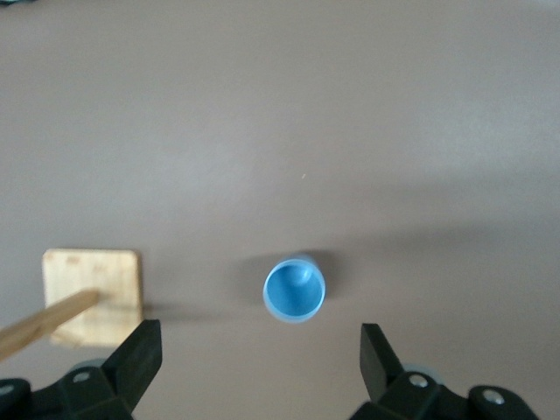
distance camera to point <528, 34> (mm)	484
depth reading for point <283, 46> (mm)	508
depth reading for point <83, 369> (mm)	111
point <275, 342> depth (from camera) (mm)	556
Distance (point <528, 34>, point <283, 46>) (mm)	351
